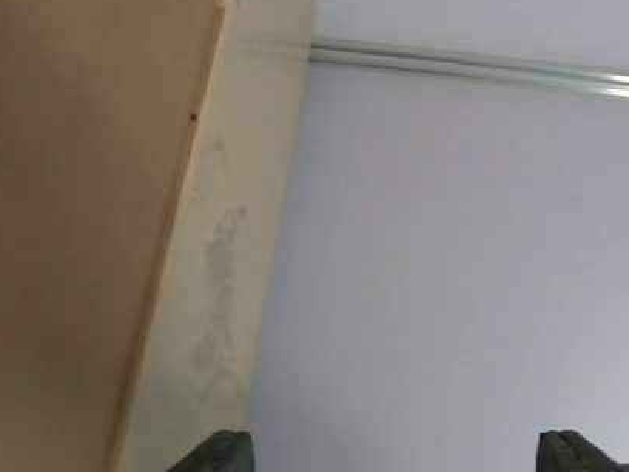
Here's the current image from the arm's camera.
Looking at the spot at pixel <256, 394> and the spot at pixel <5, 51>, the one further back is the spot at pixel <256, 394>.
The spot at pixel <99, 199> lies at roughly 30.6 cm from the camera.
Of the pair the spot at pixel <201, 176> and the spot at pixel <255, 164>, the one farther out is the spot at pixel <255, 164>.
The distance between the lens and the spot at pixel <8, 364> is 25.2 cm.
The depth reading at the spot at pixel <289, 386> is 75.5 cm.
